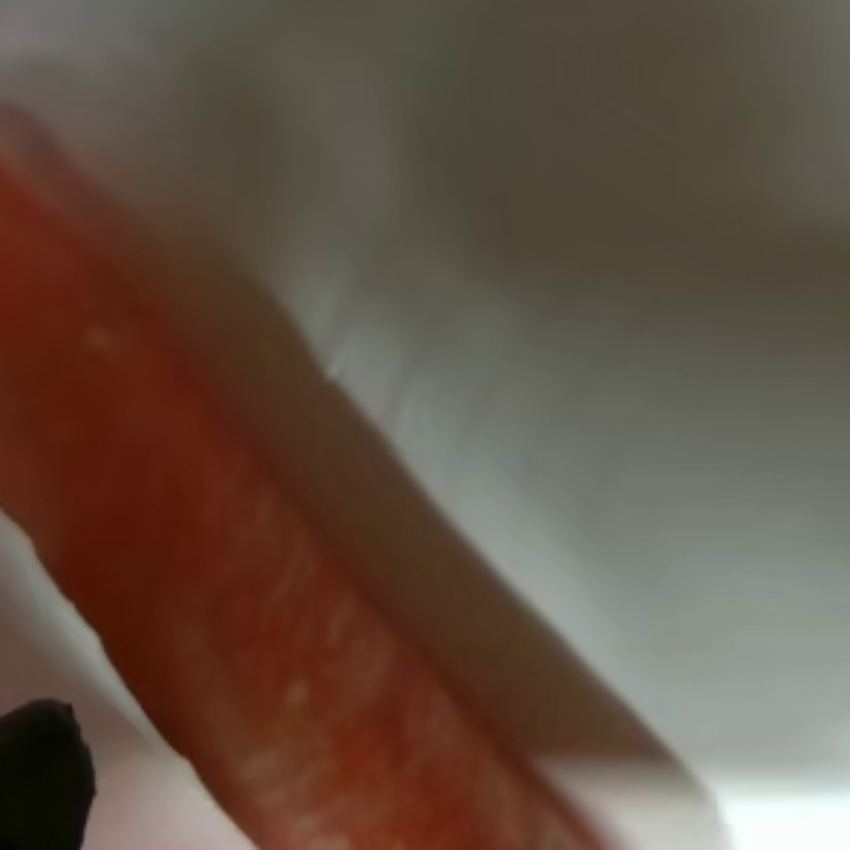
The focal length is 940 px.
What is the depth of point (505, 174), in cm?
7.8
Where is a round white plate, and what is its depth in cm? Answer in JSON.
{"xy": [842, 249], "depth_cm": 8.3}
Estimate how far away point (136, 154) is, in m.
0.07
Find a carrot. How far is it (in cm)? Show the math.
Location: (413, 834)
Endpoints: (111, 658), (299, 505)
Size in pixels = √((299 − 111)² + (658 − 505)²) = 242 px
Real size ≈ 2.1 cm
Distance from the camera = focal length × real size / size in pixels = 940 × 2.1 / 242 = 8.2 cm
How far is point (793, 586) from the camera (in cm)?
10.3
